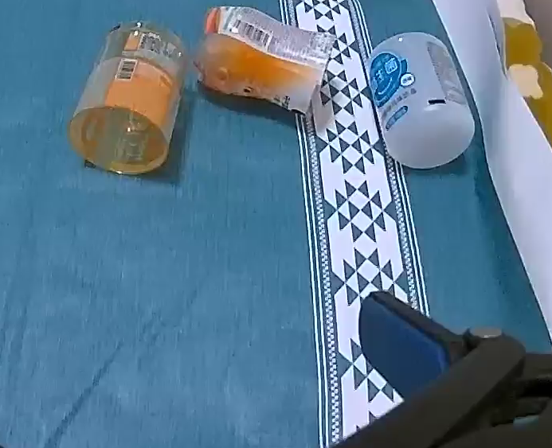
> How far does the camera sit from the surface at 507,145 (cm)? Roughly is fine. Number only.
36
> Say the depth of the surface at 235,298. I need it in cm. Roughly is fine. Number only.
33
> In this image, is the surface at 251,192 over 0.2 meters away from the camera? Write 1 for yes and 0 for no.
1
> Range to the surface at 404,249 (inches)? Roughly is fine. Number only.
14
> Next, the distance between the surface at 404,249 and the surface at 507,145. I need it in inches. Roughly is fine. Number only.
4
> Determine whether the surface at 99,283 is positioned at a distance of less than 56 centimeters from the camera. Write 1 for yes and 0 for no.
1
